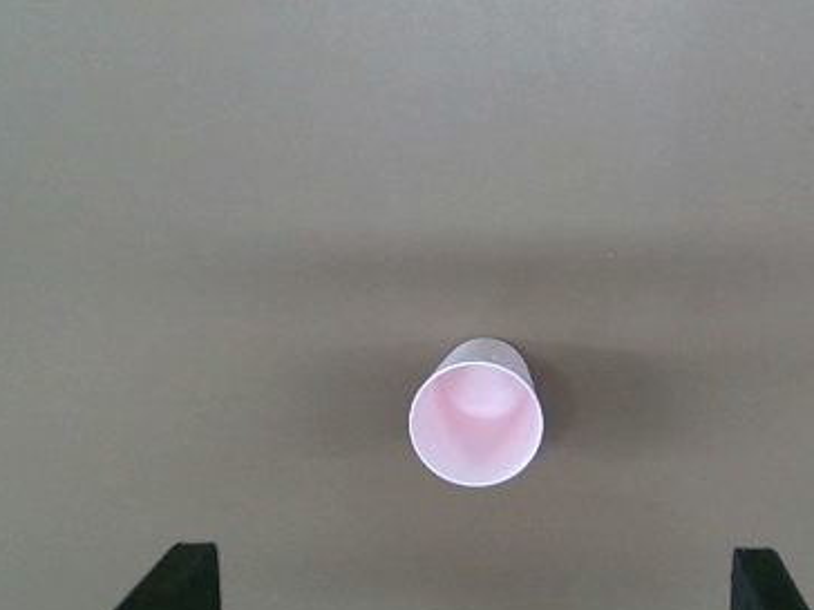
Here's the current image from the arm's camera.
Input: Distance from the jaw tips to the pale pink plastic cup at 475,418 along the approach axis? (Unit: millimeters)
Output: Close to 398 millimeters.
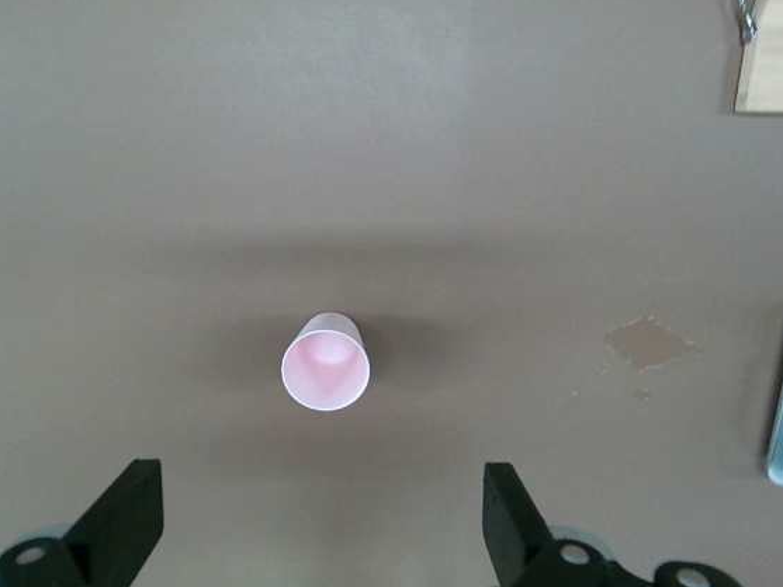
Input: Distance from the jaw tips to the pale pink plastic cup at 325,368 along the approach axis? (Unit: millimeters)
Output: Close to 369 millimeters.
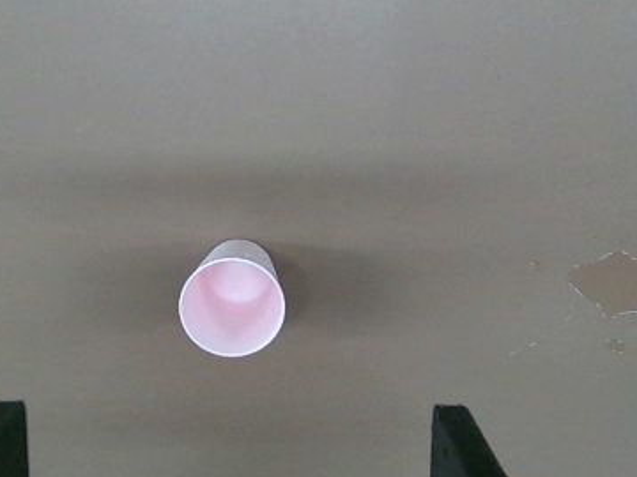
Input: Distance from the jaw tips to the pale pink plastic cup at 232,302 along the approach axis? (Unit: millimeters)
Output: Close to 399 millimeters.
